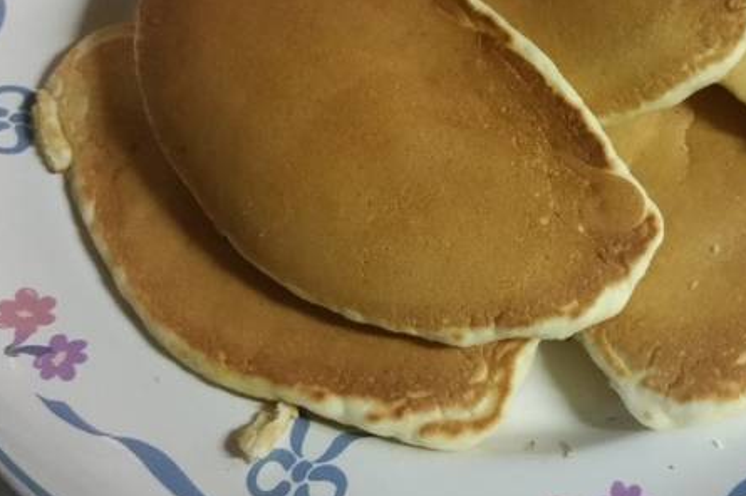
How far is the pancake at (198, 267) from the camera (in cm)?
24.1
